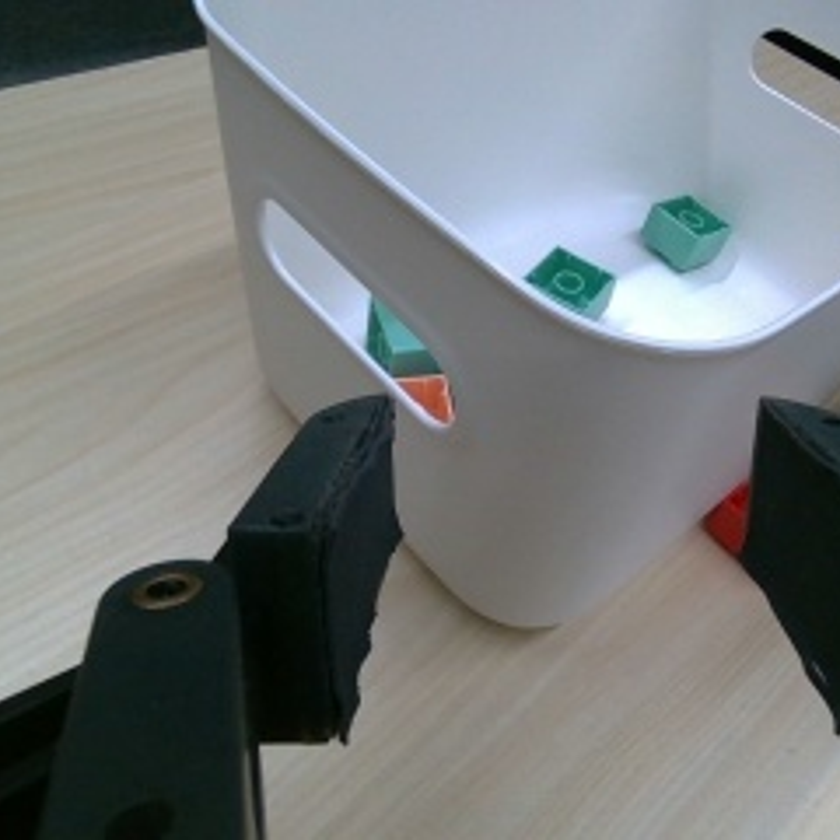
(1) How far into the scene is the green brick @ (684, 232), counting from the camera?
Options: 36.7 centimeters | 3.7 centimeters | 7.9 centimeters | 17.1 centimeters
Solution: 36.7 centimeters
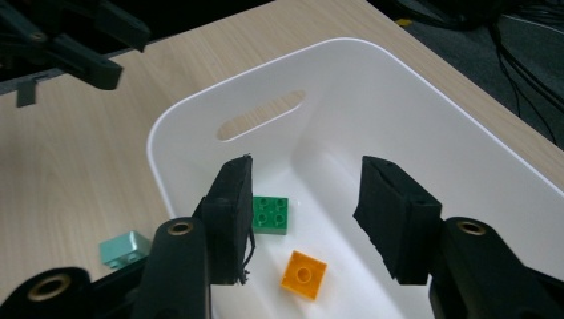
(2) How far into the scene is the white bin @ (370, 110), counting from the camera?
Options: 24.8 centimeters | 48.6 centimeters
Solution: 24.8 centimeters
